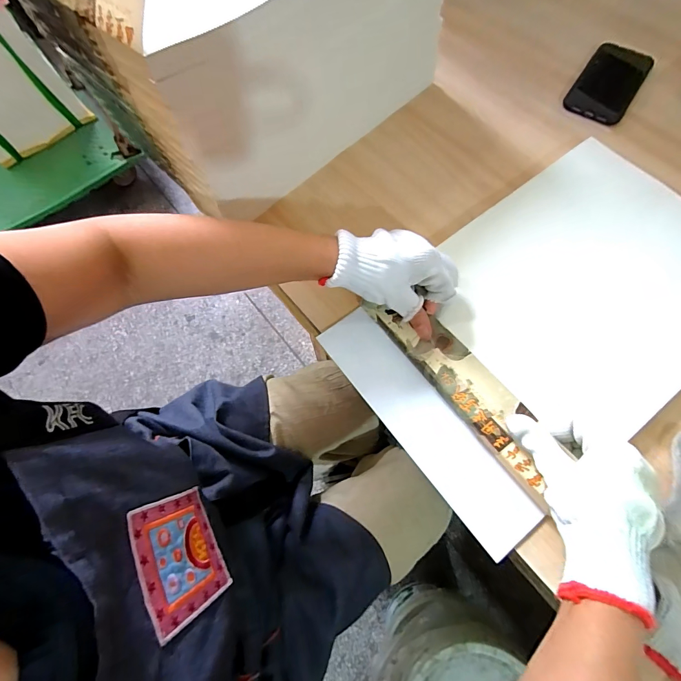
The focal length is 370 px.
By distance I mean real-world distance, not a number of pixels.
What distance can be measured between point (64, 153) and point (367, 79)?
1.512 m

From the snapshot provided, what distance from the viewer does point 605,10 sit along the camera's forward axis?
564mm

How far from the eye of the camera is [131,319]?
4.247 feet

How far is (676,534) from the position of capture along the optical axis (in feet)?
1.018

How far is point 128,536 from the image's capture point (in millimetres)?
239

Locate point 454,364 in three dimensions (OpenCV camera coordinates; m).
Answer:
(0.112, 0.024, 0.361)

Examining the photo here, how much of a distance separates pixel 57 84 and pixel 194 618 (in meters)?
1.738

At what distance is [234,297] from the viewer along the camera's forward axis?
1.316 metres

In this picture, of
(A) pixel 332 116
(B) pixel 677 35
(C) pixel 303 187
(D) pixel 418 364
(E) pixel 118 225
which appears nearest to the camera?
(E) pixel 118 225

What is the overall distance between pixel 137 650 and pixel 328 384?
357 millimetres

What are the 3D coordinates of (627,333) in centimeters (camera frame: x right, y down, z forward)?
(29.3, -0.8, 37.6)

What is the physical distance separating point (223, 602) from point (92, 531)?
4.91 inches

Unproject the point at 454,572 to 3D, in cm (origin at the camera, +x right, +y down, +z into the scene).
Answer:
(31.1, 63.2, 100.6)

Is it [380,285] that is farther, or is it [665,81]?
[665,81]

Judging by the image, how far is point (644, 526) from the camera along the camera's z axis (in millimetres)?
253

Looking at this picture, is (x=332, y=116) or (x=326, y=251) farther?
(x=332, y=116)

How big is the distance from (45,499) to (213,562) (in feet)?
0.463

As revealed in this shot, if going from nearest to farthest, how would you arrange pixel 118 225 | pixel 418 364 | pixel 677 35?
1. pixel 118 225
2. pixel 418 364
3. pixel 677 35

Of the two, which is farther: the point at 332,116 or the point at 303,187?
the point at 303,187

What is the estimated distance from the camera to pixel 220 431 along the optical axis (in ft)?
1.578

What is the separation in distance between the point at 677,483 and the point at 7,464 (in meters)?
0.497

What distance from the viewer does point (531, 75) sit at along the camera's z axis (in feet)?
1.771

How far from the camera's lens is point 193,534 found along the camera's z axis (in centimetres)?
28.8
